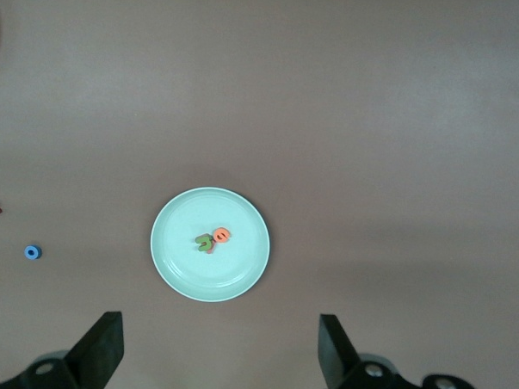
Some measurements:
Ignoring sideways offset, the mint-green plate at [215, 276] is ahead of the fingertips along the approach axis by 41.2 centimetres.
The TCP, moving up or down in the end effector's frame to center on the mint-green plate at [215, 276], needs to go 12.3 centimetres down.
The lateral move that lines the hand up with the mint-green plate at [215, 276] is 3.8 centimetres left.
